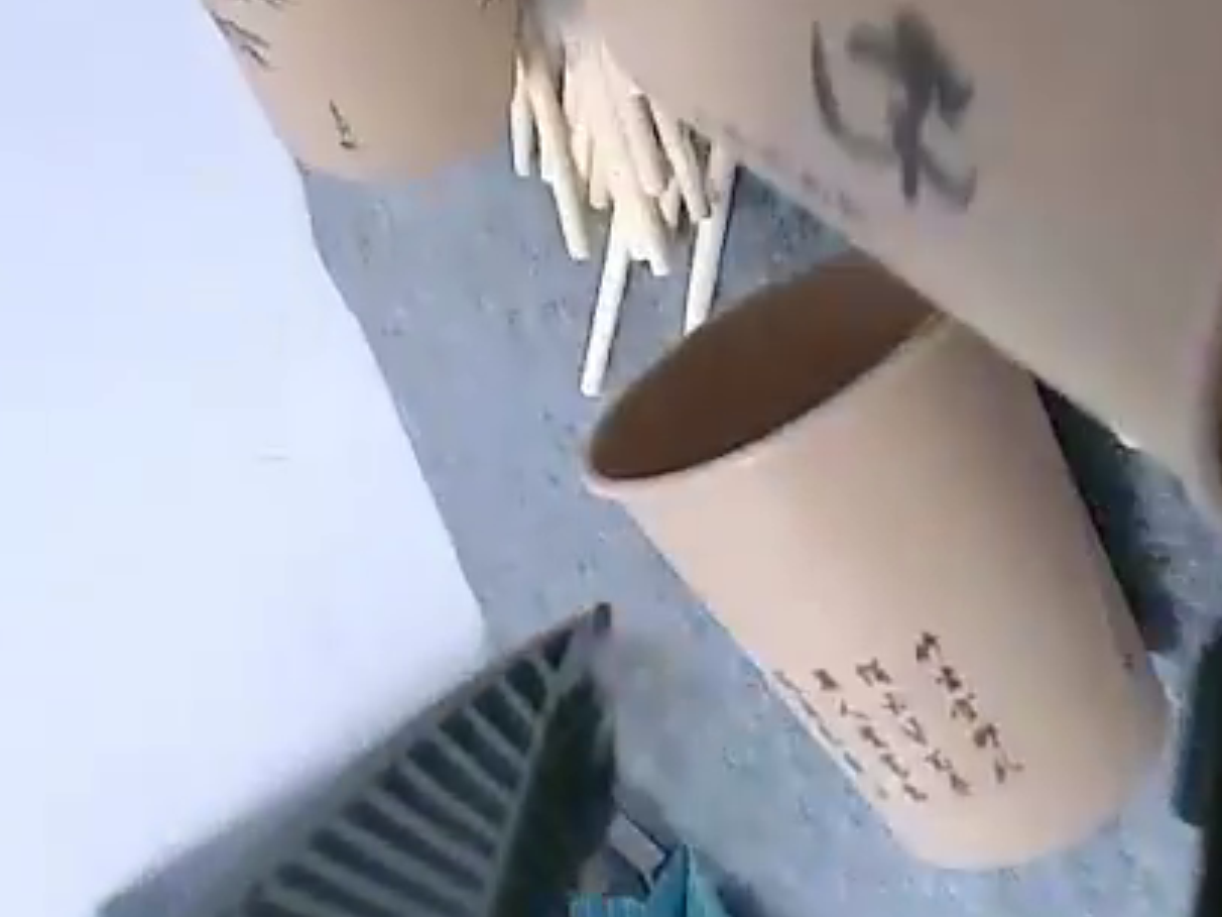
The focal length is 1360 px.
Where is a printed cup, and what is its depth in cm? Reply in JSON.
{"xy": [890, 594], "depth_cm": 19.7}
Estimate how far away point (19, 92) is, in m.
0.444
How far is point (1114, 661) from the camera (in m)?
0.215
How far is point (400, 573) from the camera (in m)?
0.582
